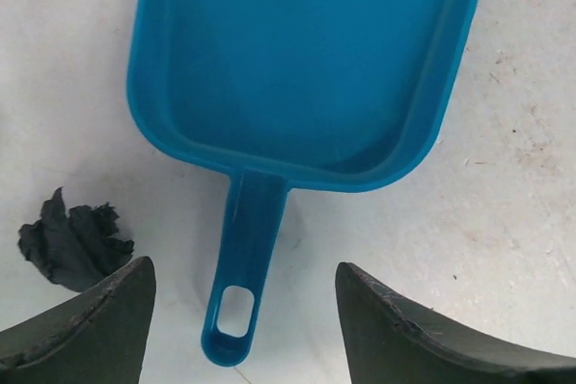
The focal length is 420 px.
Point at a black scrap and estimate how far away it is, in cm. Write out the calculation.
Location: (68, 244)
Opposite edges: (45, 277), (110, 205)
Size in the image = √((110 − 45)² + (277 − 205)²) = 97 px
Actual size ≈ 3.9 cm
Depth = focal length × actual size / size in the image = 420 × 3.9 / 97 = 16.9 cm
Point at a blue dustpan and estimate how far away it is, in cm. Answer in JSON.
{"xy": [290, 83], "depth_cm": 16.9}
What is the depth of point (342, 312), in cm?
13.8
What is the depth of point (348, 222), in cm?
17.1
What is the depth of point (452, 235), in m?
0.166
